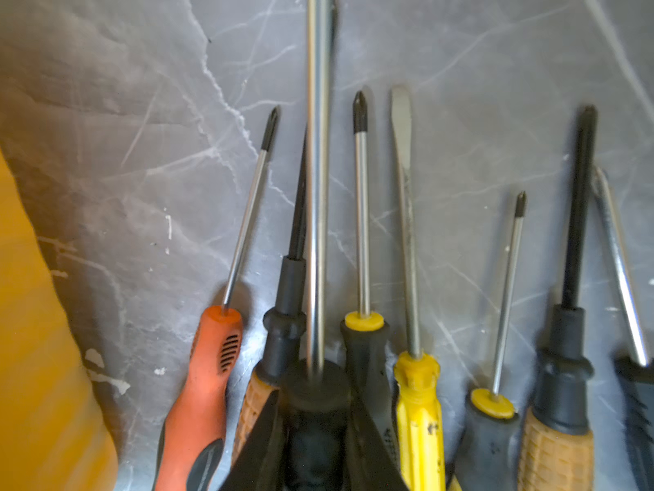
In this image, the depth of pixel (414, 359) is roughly 11 cm.
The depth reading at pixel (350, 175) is 10 cm.
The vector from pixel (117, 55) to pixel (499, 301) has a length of 17 cm.
